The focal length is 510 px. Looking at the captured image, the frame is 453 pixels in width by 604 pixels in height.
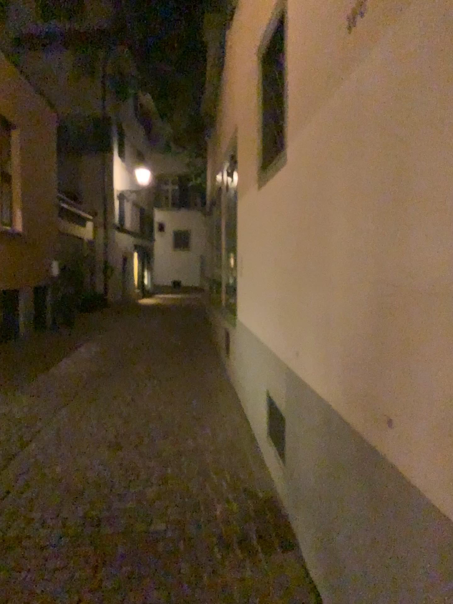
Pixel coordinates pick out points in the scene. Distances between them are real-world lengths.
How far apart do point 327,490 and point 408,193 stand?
1.34m

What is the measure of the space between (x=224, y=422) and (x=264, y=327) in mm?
1427

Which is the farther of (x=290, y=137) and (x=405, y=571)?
(x=290, y=137)

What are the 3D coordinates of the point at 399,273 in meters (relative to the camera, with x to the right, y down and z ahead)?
(0.50, -0.06, 1.46)

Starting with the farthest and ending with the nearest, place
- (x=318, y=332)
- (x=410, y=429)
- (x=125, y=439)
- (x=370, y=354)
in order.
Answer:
(x=125, y=439)
(x=318, y=332)
(x=370, y=354)
(x=410, y=429)

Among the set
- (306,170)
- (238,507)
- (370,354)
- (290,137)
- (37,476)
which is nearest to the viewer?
(370,354)

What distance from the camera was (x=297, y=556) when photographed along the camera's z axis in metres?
2.58

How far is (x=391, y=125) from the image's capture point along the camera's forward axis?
1.50 metres

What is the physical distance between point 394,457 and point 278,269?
189 centimetres

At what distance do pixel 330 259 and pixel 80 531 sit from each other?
2.07 metres

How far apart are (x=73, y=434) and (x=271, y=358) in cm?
213

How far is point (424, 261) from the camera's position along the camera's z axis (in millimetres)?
1290

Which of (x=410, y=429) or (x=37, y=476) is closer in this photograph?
(x=410, y=429)

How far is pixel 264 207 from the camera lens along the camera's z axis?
13.1ft

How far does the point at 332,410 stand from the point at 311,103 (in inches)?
56.2

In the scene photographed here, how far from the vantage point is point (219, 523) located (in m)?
2.92

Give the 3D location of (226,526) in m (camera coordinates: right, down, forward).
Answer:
(0.01, 1.31, 2.89)

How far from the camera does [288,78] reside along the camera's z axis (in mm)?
2848

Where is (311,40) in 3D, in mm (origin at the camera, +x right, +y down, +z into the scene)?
(406, -1206, 2402)

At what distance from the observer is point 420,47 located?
1.33 m

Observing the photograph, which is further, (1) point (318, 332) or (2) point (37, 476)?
(2) point (37, 476)

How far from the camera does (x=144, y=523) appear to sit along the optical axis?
294cm

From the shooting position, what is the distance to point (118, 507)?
314 cm
